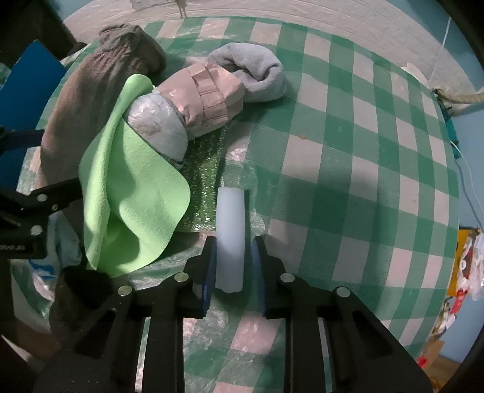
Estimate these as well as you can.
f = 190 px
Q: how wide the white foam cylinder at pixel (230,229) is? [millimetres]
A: 18 mm.
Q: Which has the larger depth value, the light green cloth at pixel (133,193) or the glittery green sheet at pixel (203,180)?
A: The glittery green sheet.
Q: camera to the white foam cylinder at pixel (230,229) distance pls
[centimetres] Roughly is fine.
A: 12 cm.
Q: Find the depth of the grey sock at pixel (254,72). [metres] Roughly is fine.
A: 0.11 m.
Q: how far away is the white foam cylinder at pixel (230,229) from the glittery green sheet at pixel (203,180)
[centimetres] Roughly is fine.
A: 4 cm.
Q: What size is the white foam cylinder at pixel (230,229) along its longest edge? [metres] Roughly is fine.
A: 0.07 m.
